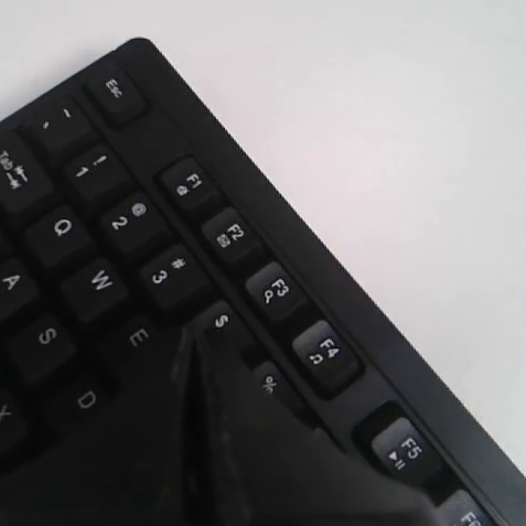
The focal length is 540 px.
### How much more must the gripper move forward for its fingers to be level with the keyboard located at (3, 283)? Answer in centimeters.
Roughly 3.1 centimeters ahead of the tips.

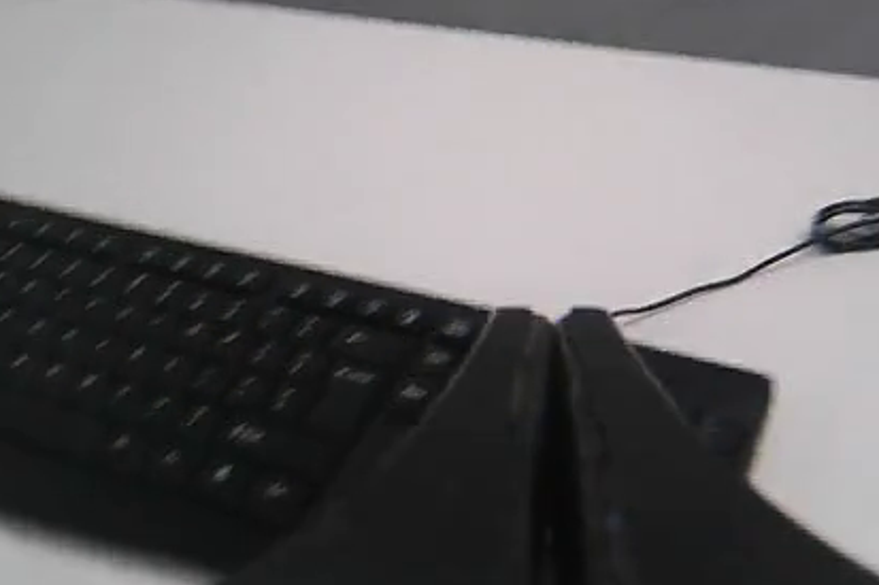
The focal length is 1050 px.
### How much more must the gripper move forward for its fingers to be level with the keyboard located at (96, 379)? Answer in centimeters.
Roughly 27.8 centimeters ahead of the tips.

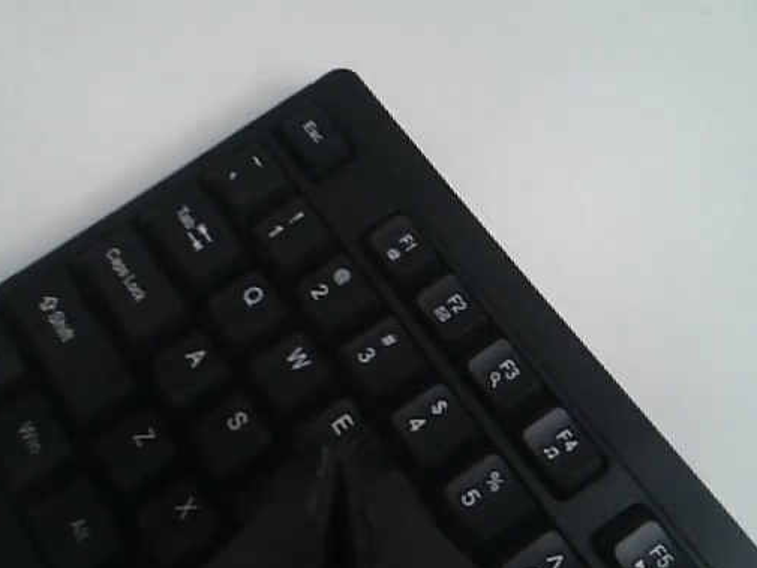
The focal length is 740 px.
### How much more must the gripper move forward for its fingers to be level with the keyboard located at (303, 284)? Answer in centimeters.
Roughly 6.4 centimeters ahead of the tips.

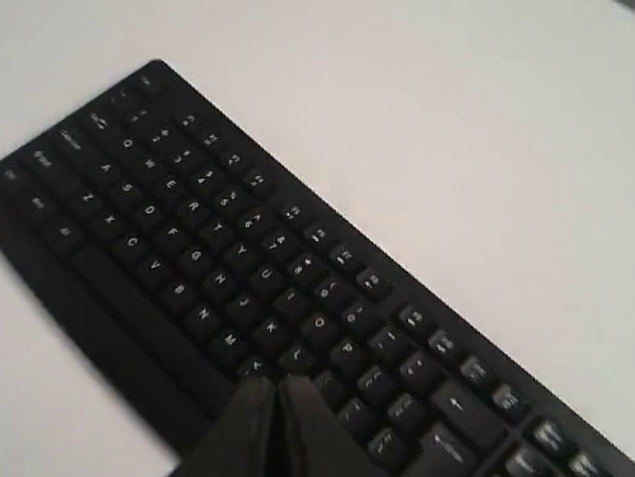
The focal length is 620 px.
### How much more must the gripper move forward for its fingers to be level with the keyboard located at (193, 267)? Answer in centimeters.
Roughly 19.8 centimeters ahead of the tips.

